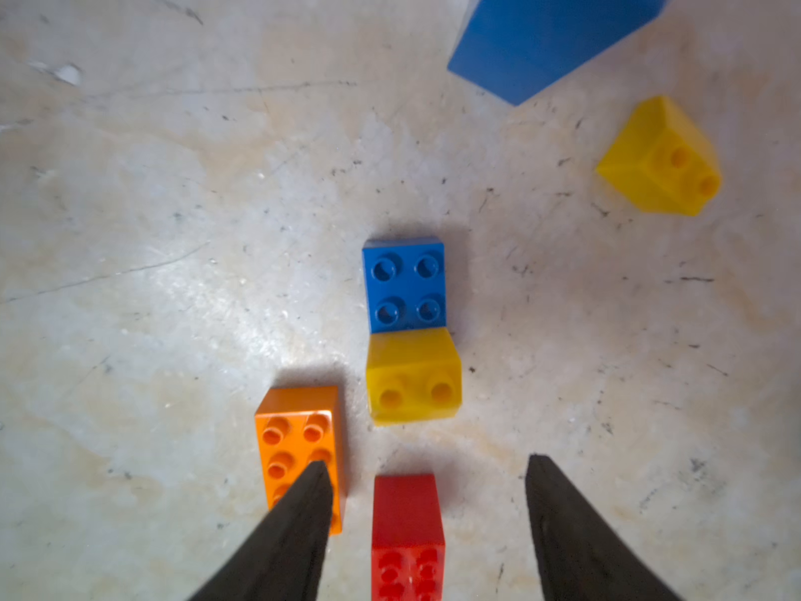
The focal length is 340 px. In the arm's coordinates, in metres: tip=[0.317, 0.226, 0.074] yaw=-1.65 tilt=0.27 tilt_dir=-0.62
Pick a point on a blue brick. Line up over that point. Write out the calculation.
Blue brick: at (404, 266)
Spot straight below the gripper: (407, 371)
Gap right in the picture ≈ -0.003 m
Gap up in the picture ≈ 0.051 m
Picture right, in the arm's axes = (cos(yaw), sin(yaw)) = (cos(-1.65), sin(-1.65)) = (-0.079, -0.997)
Picture up, in the arm's axes = (-sin(yaw), cos(yaw)) = (0.997, -0.079)
Move = gap right × picture right + gap up × picture up = -0.003 × (-0.079, -0.997) + 0.051 × (0.997, -0.079) = (0.051, -0.001) m
Goal = tip + move = (0.317, 0.226) + (0.051, -0.001) = (0.368, 0.225) m
Length of the move = √(0.051² + (-0.001)²) = 0.051 m
Lined up before the move (within 0.02 m)? 0.051 ≥ 0.02, so no
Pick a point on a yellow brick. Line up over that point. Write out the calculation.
Yellow brick: at (414, 366)
Spot straight below the gripper: (407, 371)
Gap right in the picture ≈ -0.002 m
Gap up in the picture ≈ 0.024 m
Picture right, in the arm's axes = (cos(yaw), sin(yaw)) = (cos(-1.65), sin(-1.65)) = (-0.079, -0.997)
Picture up, in the arm's axes = (-sin(yaw), cos(yaw)) = (0.997, -0.079)
Move = gap right × picture right + gap up × picture up = -0.002 × (-0.079, -0.997) + 0.024 × (0.997, -0.079) = (0.024, 0.000) m
Goal = tip + move = (0.317, 0.226) + (0.024, 0.000) = (0.341, 0.226) m
Length of the move = √(0.024² + 0.000²) = 0.024 m
Lined up before the move (within 0.02 m)? 0.024 ≥ 0.02, so no
